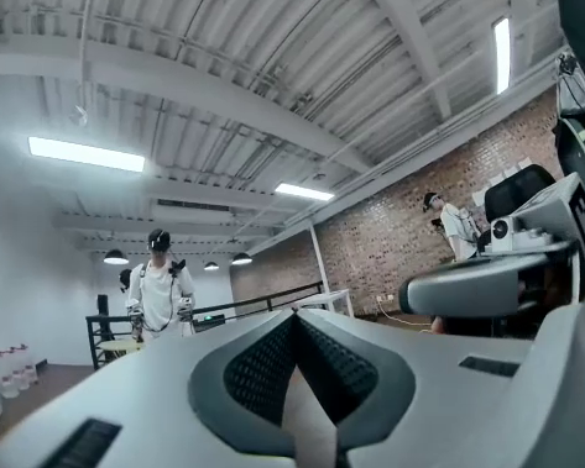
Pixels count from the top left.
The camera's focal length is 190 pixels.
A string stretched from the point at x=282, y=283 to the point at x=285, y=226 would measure 1.7 m.
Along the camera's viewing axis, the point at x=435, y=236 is 2.7 m out.
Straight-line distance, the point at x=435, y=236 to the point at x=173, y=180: 4.5 m.
